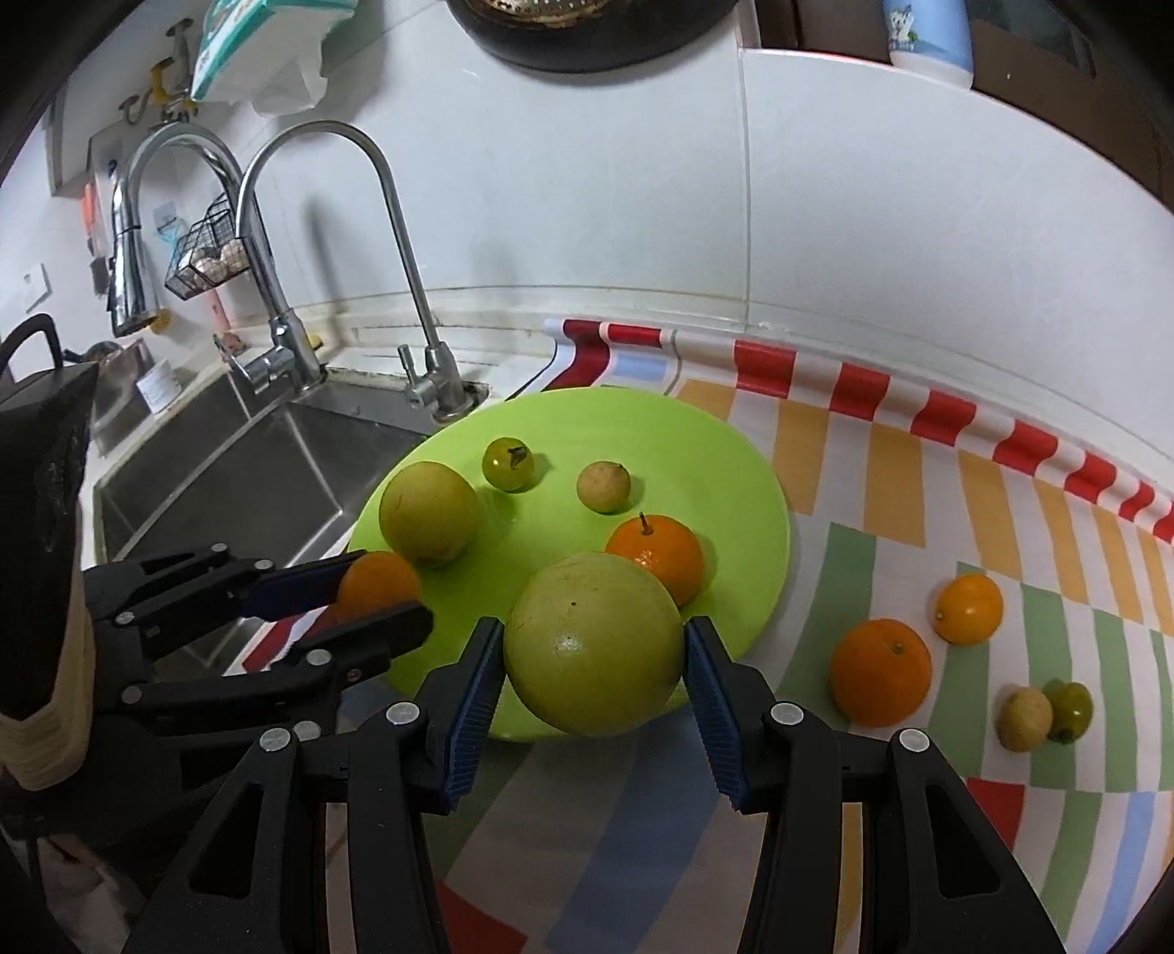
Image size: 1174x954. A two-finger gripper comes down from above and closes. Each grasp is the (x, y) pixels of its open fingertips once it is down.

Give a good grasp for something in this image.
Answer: [[819, 629], [922, 736]]

